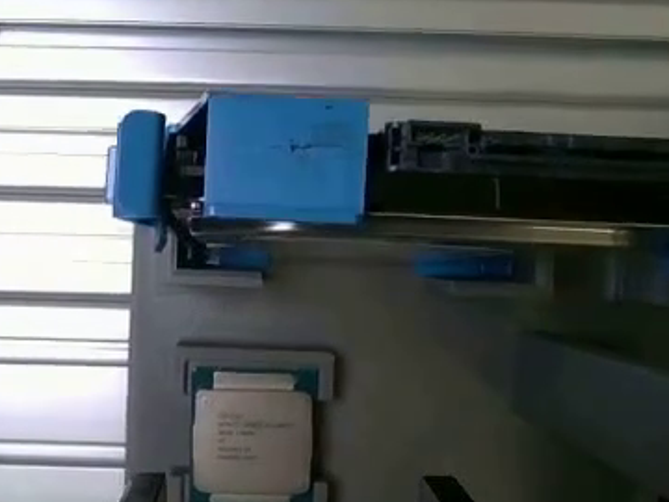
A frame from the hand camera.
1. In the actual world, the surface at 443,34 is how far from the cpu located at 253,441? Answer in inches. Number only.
6.6
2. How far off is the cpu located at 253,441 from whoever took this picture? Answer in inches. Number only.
10.0
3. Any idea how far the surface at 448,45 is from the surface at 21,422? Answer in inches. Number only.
8.6
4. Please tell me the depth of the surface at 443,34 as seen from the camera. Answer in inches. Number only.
11.3
